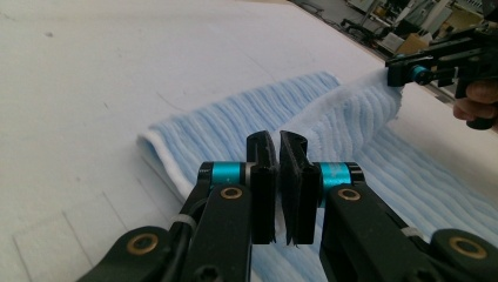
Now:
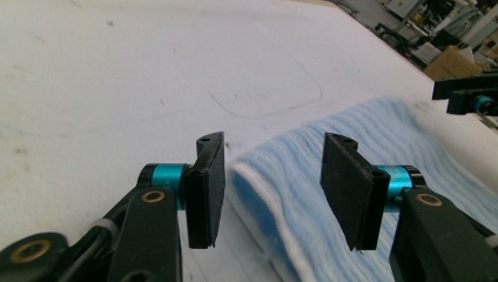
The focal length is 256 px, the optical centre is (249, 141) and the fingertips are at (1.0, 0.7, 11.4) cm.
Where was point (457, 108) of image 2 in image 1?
[397, 80]
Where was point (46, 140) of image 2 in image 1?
out of view
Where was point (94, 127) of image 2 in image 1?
[31, 134]
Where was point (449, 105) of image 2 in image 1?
[388, 77]
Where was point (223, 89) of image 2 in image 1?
[172, 88]
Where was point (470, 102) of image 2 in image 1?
[407, 73]
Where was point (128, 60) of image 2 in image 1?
[69, 68]
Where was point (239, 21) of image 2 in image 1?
[189, 24]
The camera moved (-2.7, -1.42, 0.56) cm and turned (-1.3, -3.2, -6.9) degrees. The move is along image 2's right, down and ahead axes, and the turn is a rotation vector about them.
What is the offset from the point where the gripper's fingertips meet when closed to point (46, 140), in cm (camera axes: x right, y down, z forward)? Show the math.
In image 1: out of view, so can't triangulate
Estimated depth: about 13.7 cm
Right of the camera = (x - centre x) * depth / focal length = (46 - 249) * 13.7 / 256 = -10.9 cm
Down from the camera = (y - centre y) * depth / focal length = (140 - 141) * 13.7 / 256 = -0.1 cm
From the fingertips = (right, down, depth) - fingertips = (-10.9, -0.1, 13.7) - (1.0, 0.7, 11.4) = (-11.9, -0.8, 2.3) cm
Would closing now pinch that exact spot? no
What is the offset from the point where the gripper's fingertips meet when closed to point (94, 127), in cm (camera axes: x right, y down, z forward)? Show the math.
In image 1: (31, 134)
Lens distortion: small
Corrected for the turn = (31, 134) rotated by (1.3, 3.2, 6.9) degrees = (57, 104)
Disparity in x = 57 - 94 = -37 px
Pixels from centre = 57 - 249 = -192 px
Depth = (focal length * move right - pixels from centre * move ahead) / disparity = (256 * (-2.7) - (-192) * 0.56) / (-37) = (-691.2 - (-107.52)) / (-37) = -583.68 / (-37) = 15.8 cm
Right of the camera = (x - centre x) * depth / focal length = (94 - 249) * 15.8 / 256 = -9.6 cm
Down from the camera = (y - centre y) * depth / focal length = (127 - 141) * 15.8 / 256 = -0.9 cm
From the fingertips = (right, down, depth) - fingertips = (-9.6, -0.9, 15.8) - (1.0, 0.7, 11.4) = (-10.6, -1.6, 4.4) cm
Would closing now pinch that exact spot? no
